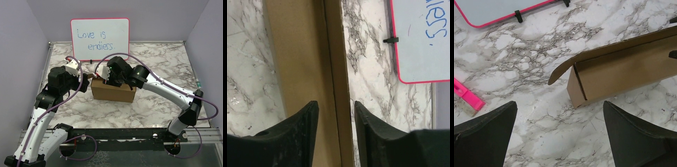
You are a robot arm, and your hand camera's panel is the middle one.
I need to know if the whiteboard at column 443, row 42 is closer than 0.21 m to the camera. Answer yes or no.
No.

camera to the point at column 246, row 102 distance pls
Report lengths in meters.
0.319 m, roughly.

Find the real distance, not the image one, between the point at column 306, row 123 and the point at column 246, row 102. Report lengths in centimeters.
Estimated: 28.2 cm.

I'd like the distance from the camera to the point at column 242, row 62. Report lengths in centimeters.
It's about 30.1 cm away.

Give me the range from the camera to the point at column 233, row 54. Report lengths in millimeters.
292 mm or so.

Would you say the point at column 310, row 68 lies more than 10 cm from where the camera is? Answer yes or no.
Yes.

